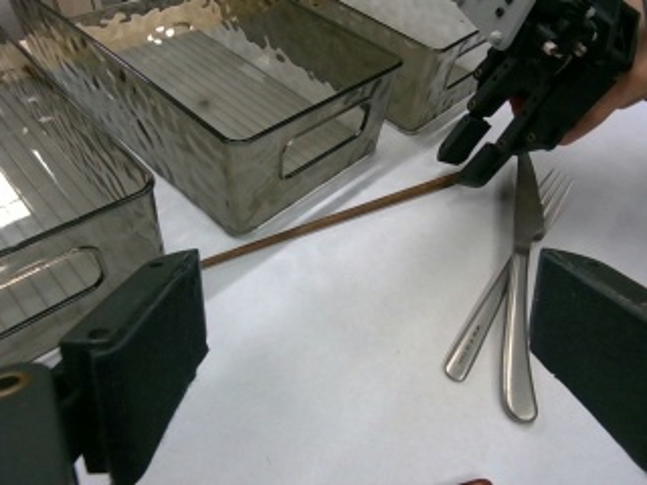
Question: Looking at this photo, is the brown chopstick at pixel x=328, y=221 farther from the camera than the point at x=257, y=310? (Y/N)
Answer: Y

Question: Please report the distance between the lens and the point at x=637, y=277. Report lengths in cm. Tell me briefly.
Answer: The camera is 30.6 cm from the point at x=637, y=277.

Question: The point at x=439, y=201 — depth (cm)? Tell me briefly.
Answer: About 32.9 cm.

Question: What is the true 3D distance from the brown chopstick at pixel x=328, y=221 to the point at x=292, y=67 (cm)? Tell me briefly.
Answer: roughly 16.0 cm

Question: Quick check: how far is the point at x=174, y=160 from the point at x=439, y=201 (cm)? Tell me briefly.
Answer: About 19.0 cm apart.

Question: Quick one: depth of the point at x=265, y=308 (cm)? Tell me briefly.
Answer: It's roughly 25.0 cm from the lens.

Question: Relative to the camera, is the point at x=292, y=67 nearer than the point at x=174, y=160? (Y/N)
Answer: N

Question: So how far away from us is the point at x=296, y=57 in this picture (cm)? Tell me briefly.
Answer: It's about 36.6 cm away.

